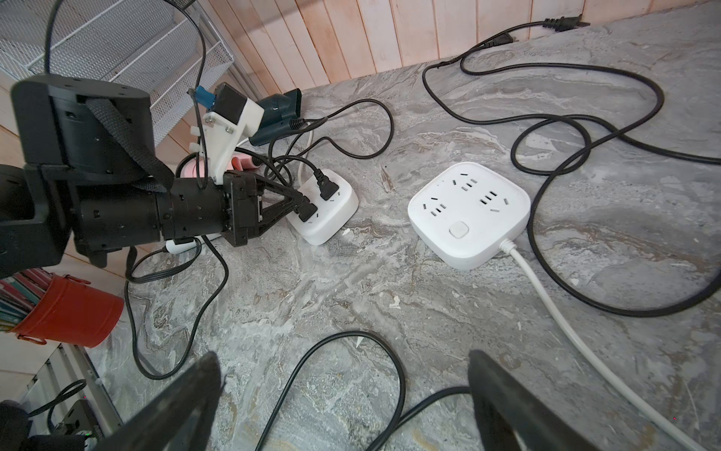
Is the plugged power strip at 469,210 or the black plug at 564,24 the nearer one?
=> The plugged power strip.
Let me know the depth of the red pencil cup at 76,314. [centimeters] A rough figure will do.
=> 44 cm.
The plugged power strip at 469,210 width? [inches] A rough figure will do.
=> 4 in.
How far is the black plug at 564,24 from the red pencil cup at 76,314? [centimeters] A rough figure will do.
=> 92 cm.
